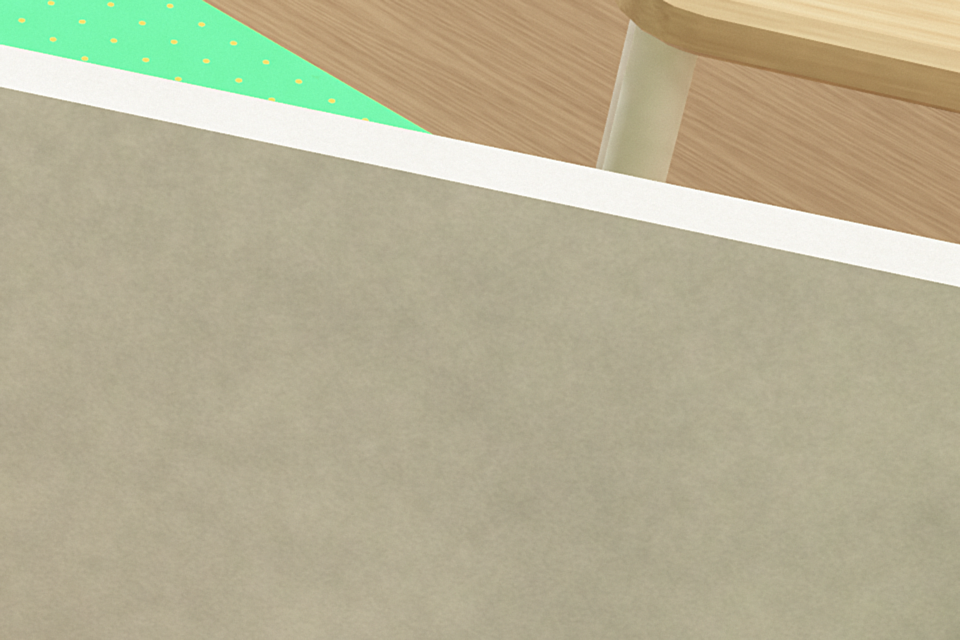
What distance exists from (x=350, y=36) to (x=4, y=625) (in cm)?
138.4

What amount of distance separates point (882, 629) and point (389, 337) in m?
0.077

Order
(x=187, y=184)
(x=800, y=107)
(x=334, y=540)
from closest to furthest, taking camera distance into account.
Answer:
(x=187, y=184), (x=334, y=540), (x=800, y=107)

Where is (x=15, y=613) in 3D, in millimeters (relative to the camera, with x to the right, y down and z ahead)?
(-65, 41, 350)

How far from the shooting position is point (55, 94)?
0.287 m

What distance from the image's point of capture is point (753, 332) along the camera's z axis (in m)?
0.295

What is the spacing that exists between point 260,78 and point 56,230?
0.353 meters

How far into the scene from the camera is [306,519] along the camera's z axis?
328mm

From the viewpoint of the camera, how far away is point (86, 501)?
33.2 centimetres

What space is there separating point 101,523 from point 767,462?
0.090 meters

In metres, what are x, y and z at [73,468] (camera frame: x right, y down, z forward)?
(-0.053, 0.019, 0.328)

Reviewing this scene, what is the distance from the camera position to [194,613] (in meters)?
0.344

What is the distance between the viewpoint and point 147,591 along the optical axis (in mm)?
342

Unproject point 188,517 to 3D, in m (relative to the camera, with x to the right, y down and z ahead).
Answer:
(-0.039, 0.026, 0.331)

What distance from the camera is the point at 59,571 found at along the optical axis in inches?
13.47

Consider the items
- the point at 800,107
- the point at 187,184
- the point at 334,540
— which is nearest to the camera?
the point at 187,184

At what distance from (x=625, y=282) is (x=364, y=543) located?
5.9 centimetres

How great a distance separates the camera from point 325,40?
1708 mm

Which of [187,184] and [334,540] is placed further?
[334,540]

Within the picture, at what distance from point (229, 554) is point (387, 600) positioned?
22 mm

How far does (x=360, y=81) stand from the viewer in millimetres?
1681

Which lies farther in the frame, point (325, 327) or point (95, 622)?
point (95, 622)

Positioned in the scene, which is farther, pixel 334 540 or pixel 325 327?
pixel 334 540
